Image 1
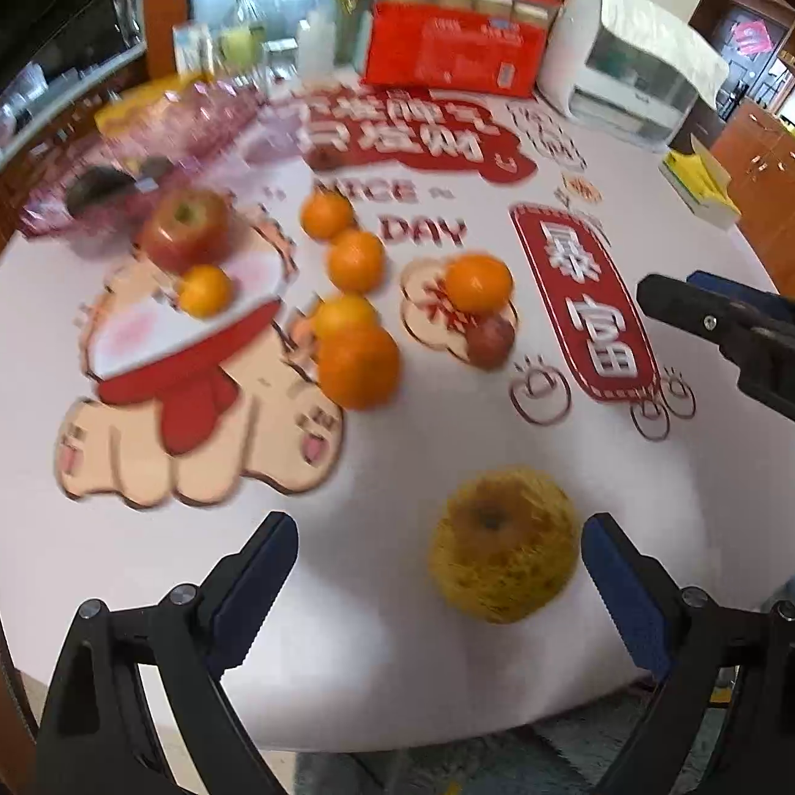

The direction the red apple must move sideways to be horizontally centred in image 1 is right.
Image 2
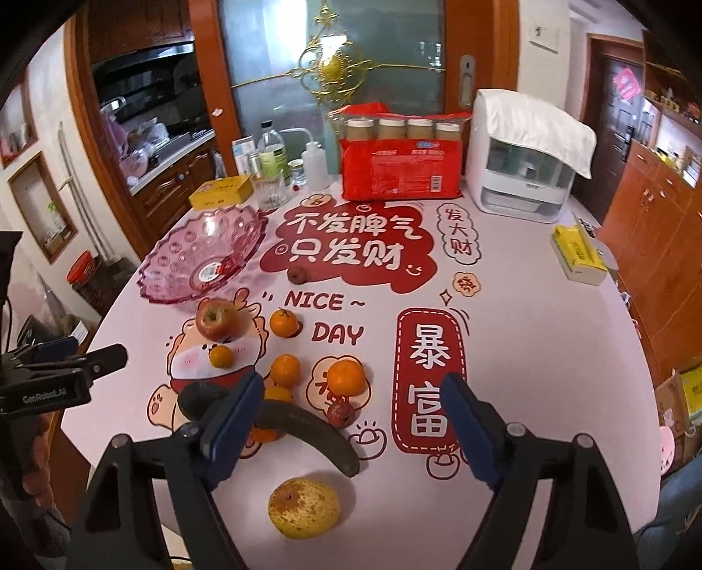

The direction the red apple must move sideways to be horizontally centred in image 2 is right.
